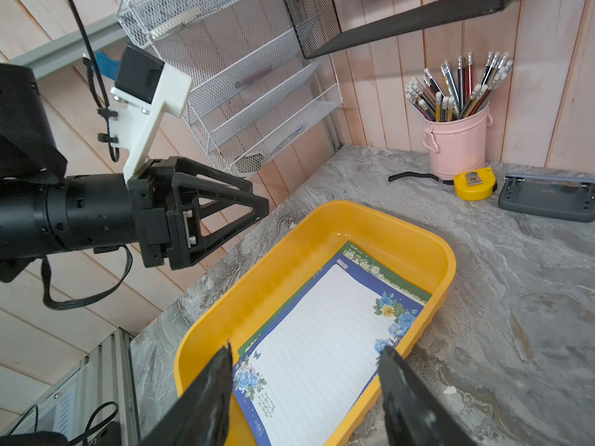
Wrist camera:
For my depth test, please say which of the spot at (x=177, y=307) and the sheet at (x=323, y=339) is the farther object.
the spot at (x=177, y=307)
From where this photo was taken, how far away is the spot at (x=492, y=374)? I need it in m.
0.253 metres
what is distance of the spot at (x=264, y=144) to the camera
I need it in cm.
54.0 centimetres
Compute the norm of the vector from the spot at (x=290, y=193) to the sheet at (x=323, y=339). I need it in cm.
45.4 centimetres
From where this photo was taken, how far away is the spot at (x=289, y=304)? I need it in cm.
40.9 centimetres
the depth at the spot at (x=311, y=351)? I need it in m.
0.344 metres
